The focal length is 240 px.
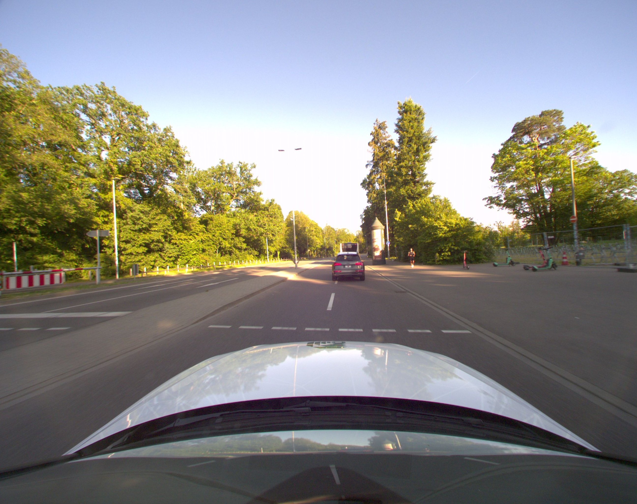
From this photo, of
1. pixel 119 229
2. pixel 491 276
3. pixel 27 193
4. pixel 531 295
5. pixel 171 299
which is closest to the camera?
pixel 531 295

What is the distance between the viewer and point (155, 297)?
9.76m

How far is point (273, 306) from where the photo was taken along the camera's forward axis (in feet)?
23.9

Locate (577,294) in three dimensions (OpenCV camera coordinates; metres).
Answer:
(7.35, 1.25, 6.89)

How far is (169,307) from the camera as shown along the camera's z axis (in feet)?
22.7

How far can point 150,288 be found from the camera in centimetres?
1344

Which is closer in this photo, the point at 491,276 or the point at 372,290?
the point at 372,290

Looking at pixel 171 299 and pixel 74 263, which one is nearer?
pixel 171 299

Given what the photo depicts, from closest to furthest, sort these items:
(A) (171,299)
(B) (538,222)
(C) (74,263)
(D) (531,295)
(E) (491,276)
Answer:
(D) (531,295)
(A) (171,299)
(E) (491,276)
(C) (74,263)
(B) (538,222)

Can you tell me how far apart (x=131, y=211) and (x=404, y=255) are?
104 ft

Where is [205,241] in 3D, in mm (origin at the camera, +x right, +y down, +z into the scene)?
(-20177, -1585, 40804)

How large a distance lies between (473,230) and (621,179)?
59103mm

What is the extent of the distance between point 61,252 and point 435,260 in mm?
33510

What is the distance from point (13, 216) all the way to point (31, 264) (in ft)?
12.8

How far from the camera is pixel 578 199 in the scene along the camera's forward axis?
34594mm

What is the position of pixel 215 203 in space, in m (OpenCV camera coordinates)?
(-21.84, -9.46, 48.37)

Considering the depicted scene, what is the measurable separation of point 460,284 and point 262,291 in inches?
334

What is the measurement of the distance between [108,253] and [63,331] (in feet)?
87.2

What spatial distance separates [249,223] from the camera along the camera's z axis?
1885 inches

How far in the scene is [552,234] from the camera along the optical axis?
43.3 ft

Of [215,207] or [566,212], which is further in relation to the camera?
[215,207]

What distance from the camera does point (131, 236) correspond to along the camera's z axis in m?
26.6

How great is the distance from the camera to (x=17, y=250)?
19.6 meters
